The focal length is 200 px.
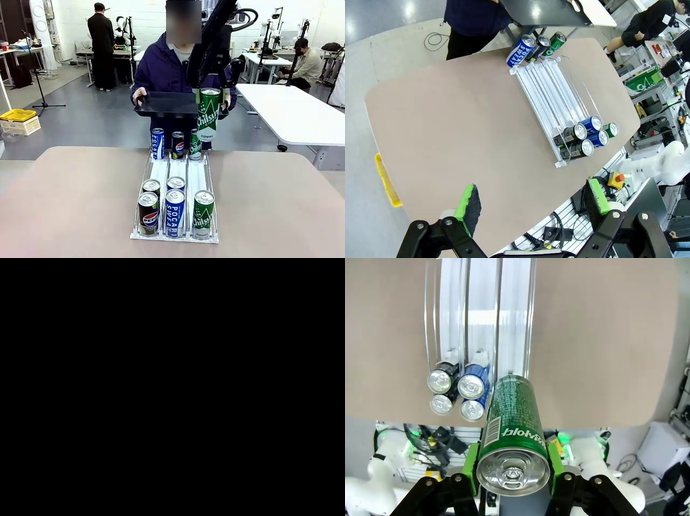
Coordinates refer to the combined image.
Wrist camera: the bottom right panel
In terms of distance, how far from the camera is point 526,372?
511 mm

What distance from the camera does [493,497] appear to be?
0.879 meters

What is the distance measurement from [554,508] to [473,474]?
51mm

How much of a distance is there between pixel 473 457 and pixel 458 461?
0.799m

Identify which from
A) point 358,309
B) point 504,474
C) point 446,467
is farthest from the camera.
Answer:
point 446,467

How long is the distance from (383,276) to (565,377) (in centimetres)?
58.5

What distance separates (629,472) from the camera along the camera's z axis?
2.066 meters

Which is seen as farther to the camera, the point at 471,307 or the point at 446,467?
the point at 446,467

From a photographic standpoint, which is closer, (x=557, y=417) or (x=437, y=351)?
(x=437, y=351)

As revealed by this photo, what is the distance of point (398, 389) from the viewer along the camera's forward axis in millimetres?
522

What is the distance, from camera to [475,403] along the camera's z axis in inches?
15.25

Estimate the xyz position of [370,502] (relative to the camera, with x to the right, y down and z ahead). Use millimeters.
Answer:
(-472, 353, 426)

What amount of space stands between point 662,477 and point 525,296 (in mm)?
2005

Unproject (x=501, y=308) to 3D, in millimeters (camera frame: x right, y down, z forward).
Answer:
(-39, -198, 435)

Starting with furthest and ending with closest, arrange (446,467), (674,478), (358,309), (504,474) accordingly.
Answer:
1. (674,478)
2. (446,467)
3. (358,309)
4. (504,474)

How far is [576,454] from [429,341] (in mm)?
649

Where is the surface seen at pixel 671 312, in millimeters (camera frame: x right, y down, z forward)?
(480, -251, 440)

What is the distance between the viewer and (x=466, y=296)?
41.6 cm

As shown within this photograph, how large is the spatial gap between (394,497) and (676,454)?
6.803ft

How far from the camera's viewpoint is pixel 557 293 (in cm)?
42.8

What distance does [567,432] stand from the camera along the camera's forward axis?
0.784m

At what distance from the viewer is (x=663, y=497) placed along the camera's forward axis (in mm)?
2511
